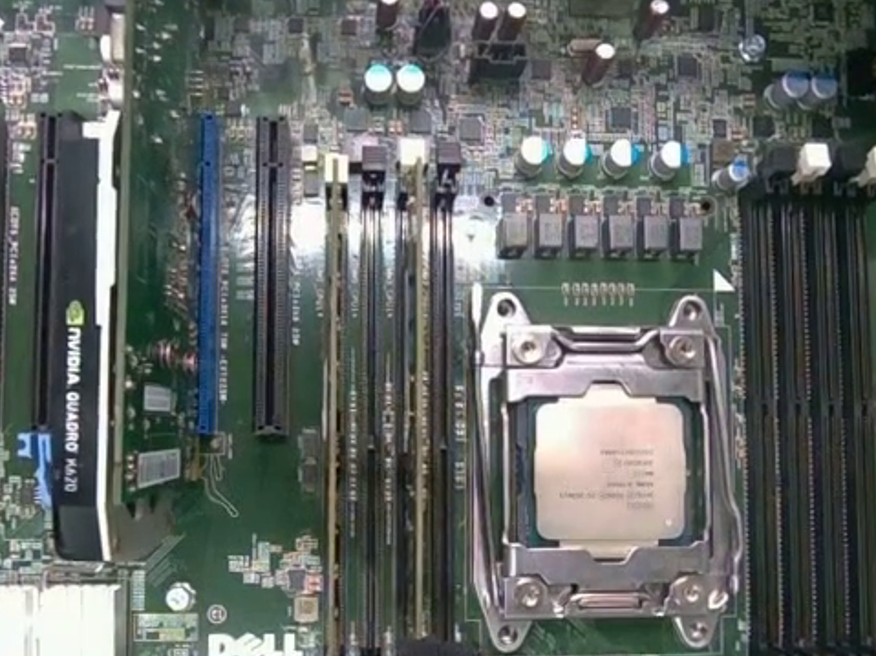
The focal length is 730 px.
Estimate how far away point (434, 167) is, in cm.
21.0
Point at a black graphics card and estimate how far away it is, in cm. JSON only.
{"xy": [77, 348], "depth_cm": 13.8}
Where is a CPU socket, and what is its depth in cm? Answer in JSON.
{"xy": [600, 468], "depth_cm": 20.4}
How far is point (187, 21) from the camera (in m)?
0.180
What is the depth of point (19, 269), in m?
0.207
